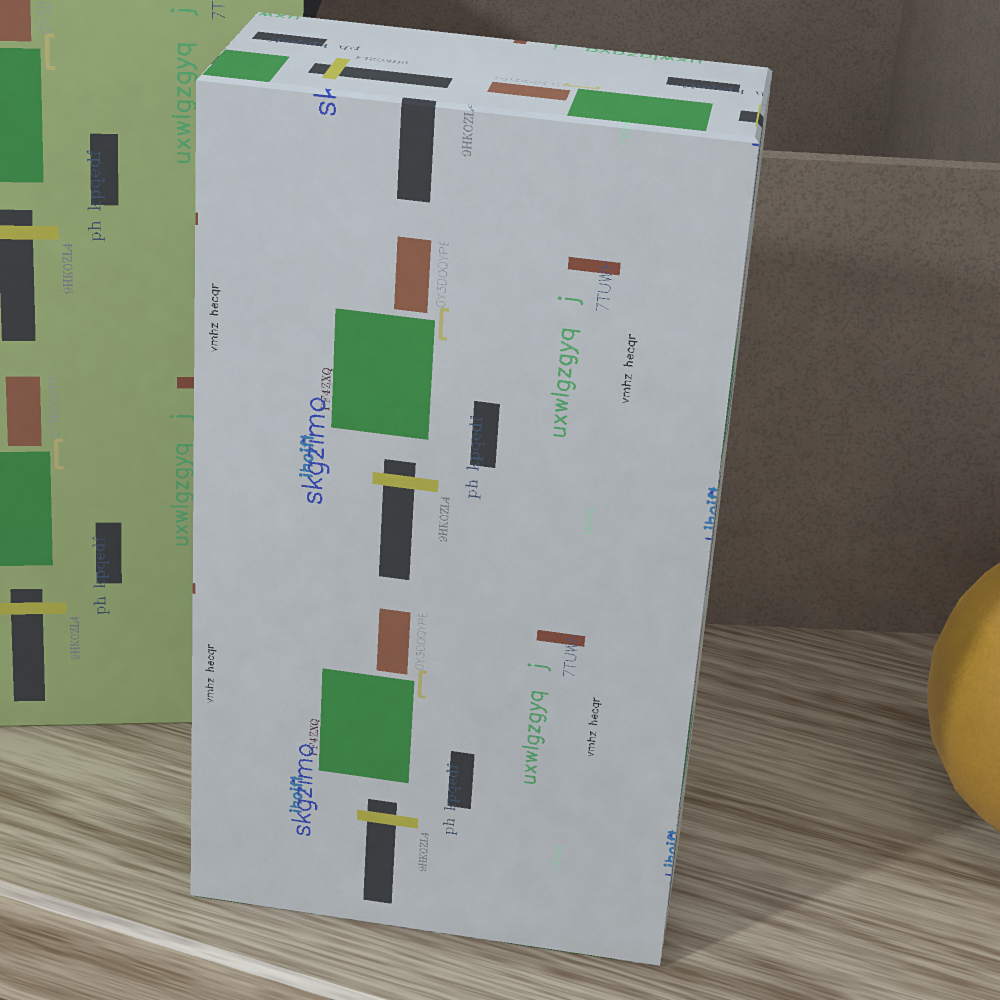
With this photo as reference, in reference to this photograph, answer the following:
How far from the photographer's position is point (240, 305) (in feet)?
1.36

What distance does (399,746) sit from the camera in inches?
17.81

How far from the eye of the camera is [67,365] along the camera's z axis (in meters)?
0.49

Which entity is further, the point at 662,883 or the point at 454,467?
the point at 662,883

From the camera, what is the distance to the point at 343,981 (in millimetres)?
457

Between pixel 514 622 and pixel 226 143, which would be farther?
pixel 514 622

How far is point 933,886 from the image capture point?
0.50m

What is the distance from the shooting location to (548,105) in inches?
15.61

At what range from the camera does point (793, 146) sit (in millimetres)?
840

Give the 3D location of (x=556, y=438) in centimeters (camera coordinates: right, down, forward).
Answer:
(1.0, -1.1, 41.8)

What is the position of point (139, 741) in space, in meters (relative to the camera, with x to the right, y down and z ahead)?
(-0.079, 0.053, 0.524)

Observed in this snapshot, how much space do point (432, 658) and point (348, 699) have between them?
1.9 centimetres

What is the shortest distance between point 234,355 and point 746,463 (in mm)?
180

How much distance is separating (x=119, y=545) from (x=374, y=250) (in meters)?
0.13

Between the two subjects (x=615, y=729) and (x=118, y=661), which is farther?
(x=118, y=661)

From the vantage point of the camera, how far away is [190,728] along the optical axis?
530mm

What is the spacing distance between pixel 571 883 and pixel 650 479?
0.291 ft

